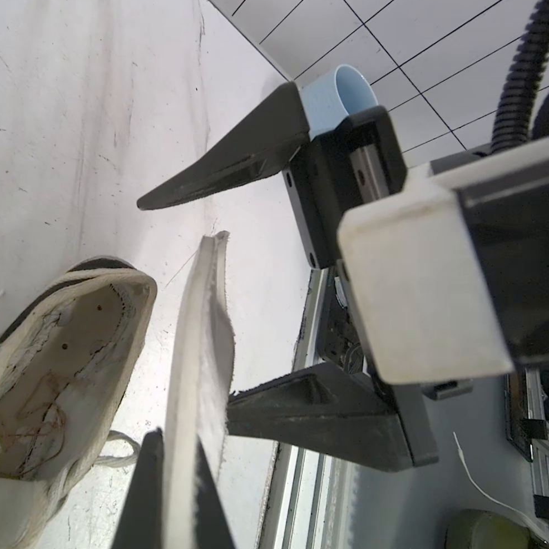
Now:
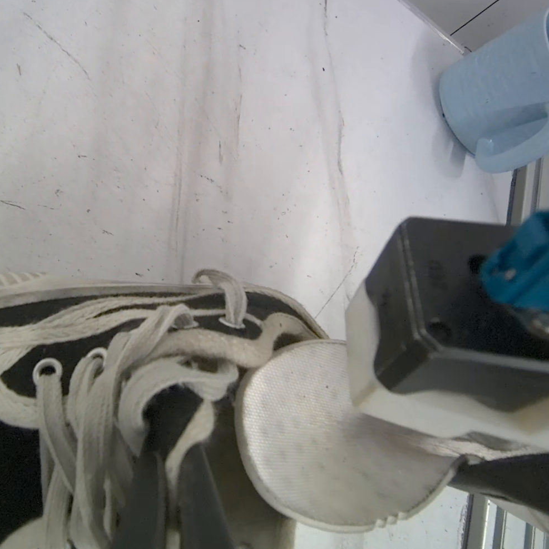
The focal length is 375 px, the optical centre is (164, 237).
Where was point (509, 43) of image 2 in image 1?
[317, 85]
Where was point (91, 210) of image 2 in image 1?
[9, 172]
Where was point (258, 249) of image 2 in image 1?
[141, 213]
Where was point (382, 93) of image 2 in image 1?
[238, 111]
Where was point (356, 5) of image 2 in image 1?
[221, 46]
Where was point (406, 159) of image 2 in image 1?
hidden
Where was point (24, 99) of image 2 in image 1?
out of view
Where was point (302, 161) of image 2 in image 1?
[177, 153]
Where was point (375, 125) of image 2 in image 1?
hidden
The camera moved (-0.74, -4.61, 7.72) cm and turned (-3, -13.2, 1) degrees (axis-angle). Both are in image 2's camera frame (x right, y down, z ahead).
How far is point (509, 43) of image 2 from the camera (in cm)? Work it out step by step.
Match in image 1: (317, 85)
Lens distortion: small, but non-square pixels can throw off triangulation
Depth ≈ 30.5 cm
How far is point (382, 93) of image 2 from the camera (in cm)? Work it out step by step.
Match in image 1: (238, 111)
Lens distortion: small, but non-square pixels can throw off triangulation
Depth ≈ 33.2 cm
